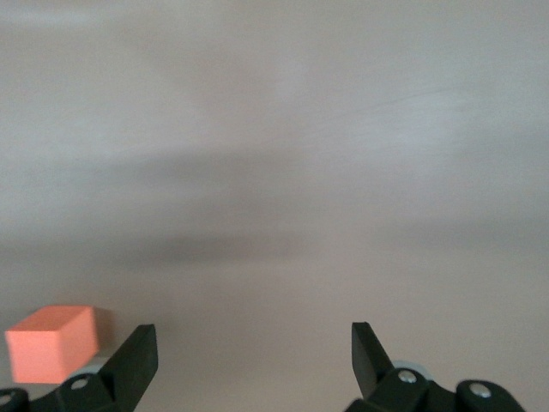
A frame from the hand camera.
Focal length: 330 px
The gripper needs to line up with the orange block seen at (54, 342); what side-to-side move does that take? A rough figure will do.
21 centimeters to the left.
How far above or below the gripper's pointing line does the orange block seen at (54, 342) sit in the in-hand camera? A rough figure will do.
Target offset 10 centimeters down.
